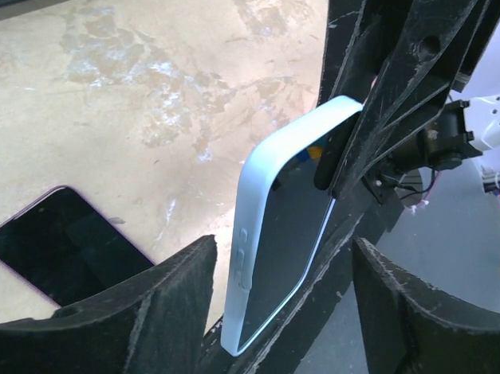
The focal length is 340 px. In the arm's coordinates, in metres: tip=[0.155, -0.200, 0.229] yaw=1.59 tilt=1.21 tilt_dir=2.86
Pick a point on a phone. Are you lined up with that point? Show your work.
Phone: at (58, 243)
Spot straight below the gripper: (283, 242)
Offset right in the image ~ -0.068 m
Offset up in the image ~ 0.010 m
Image right, in the arm's axes = (cos(yaw), sin(yaw)) = (cos(1.59), sin(1.59)) = (-0.019, 1.000)
Image up, in the arm's axes = (-sin(yaw), cos(yaw)) = (-1.000, -0.019)
Move = offset right * image right + offset up * image up = -0.068 * (-0.019, 1.000) + 0.010 * (-1.000, -0.019) = (-0.009, -0.068) m
New position = tip + move = (0.155, -0.200) + (-0.009, -0.068) = (0.146, -0.268) m
Distance to move = sqrt((-0.009)**2 + (-0.068)**2) = 0.069 m
Lined up (within 0.02 m)? 0.069 >= 0.02, so no
